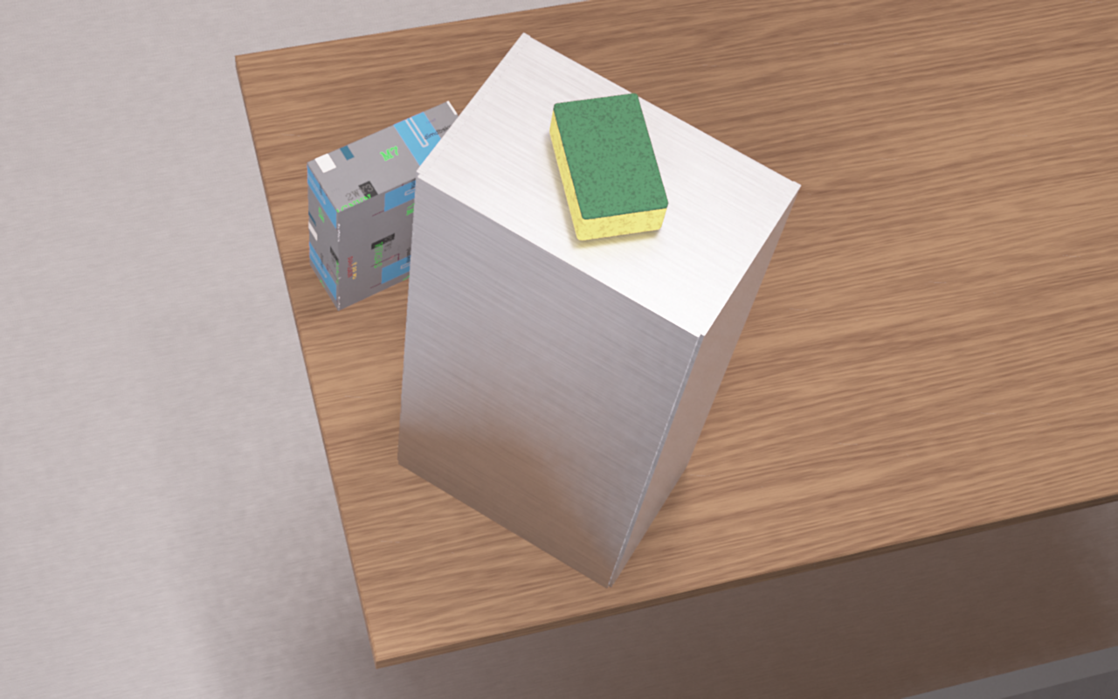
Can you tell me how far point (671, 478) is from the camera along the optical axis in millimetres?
1927

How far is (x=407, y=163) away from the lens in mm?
1931

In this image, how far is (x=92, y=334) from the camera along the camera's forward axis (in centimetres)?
292.1

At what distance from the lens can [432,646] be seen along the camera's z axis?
192.1 cm

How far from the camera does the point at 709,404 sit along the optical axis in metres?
1.879

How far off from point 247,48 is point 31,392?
0.711 m

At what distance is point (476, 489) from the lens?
1.947 m

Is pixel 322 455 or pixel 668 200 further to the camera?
pixel 322 455

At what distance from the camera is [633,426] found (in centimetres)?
164.5

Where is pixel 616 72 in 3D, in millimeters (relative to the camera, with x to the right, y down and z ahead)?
(68, -330, 2267)

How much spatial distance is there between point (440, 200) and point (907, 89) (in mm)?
958

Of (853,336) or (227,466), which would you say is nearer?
(853,336)

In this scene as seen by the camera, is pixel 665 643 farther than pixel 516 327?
Yes

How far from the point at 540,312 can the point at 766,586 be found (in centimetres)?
136.9

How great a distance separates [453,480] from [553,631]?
871 mm

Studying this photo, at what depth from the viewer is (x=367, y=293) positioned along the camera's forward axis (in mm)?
2084

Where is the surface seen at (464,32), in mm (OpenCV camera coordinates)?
(-113, -378, 2270)

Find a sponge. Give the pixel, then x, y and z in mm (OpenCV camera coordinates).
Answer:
(608, 166), at (39, -143, 1484)
